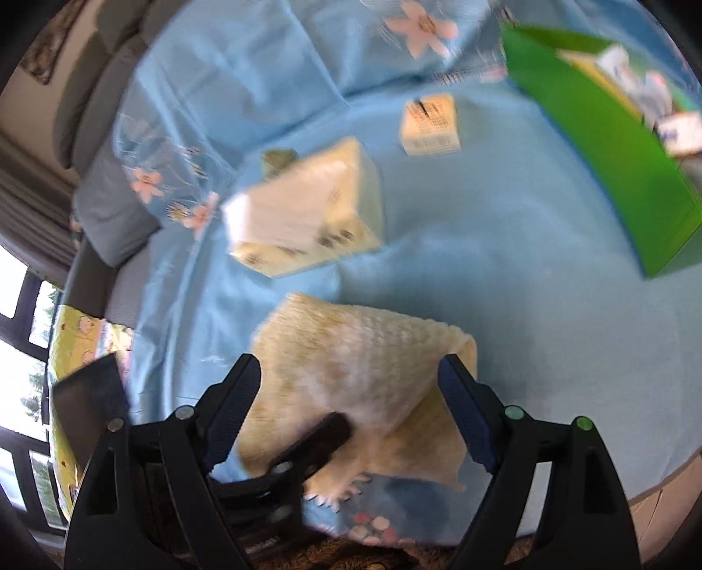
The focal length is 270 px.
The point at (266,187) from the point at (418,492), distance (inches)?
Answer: About 9.1 in.
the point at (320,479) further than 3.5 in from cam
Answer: Yes
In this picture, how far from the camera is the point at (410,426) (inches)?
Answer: I'd estimate 4.6 in.
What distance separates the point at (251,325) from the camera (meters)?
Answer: It's 0.244 m away.
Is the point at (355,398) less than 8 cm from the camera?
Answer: No
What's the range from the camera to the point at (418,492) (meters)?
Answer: The point at (418,492) sits about 0.124 m away.
